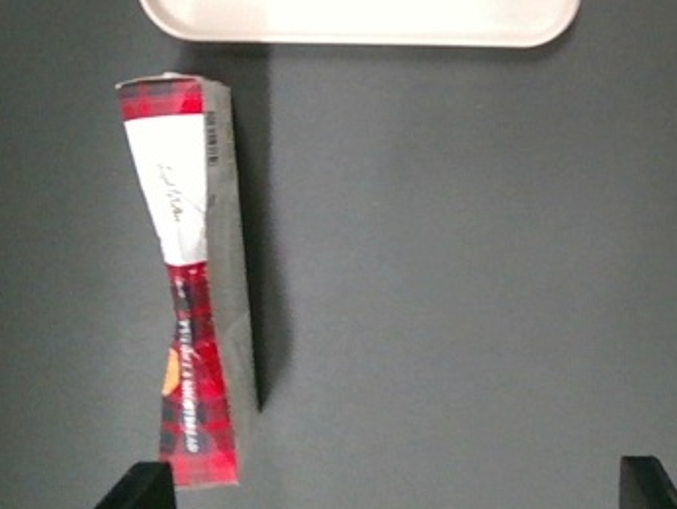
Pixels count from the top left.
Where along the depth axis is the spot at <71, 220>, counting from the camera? It's 19.6 inches away.
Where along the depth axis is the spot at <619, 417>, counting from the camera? I'd say 19.7 inches.
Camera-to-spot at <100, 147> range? Its depth is about 19.2 inches.
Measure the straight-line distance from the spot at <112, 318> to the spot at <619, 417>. Best guess: 13.4 inches.
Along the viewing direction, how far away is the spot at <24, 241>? Roughly 19.7 inches from the viewpoint.
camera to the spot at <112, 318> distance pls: I'd say 19.9 inches.
